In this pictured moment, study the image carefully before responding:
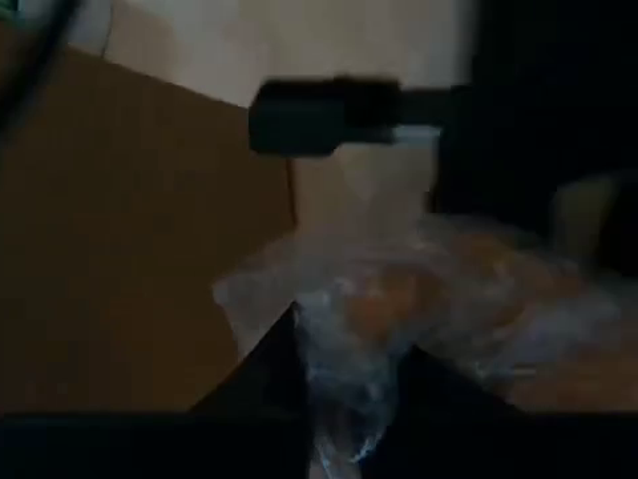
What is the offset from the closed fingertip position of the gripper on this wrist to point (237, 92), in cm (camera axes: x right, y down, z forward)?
(-5.5, -11.6, 16.9)

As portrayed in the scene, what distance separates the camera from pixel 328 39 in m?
0.24

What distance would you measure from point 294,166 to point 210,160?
0.06 metres

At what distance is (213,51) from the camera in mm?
293

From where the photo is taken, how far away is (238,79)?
10.97 inches

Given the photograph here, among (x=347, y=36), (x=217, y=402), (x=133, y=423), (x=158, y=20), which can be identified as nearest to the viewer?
(x=133, y=423)

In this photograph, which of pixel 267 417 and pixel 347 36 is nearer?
pixel 267 417

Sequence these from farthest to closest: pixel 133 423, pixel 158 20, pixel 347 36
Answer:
pixel 158 20 > pixel 347 36 > pixel 133 423

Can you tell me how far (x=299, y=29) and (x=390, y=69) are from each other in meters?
0.07

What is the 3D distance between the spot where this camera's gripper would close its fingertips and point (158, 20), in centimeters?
31.8

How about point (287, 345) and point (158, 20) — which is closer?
point (287, 345)

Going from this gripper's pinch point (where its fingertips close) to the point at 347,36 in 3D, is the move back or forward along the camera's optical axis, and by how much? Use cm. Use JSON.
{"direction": "forward", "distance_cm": 12.4}

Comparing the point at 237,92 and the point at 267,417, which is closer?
the point at 267,417

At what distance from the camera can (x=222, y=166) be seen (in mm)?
210

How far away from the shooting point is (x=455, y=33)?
203 mm

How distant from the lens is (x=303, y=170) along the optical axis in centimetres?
24.8

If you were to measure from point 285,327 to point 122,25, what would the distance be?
1.236ft

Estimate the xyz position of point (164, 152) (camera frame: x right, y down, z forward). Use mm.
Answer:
(-69, -39, 187)

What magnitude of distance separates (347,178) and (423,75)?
0.06m

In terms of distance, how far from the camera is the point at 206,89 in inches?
11.65

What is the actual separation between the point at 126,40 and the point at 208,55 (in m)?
0.11

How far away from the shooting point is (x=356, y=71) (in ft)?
0.76

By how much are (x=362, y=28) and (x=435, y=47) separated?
0.144ft

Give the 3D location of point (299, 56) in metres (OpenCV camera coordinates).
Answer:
(-0.012, -0.107, 0.251)

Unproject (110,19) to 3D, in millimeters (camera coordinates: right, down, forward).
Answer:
(-186, -197, 370)

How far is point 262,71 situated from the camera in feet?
0.88
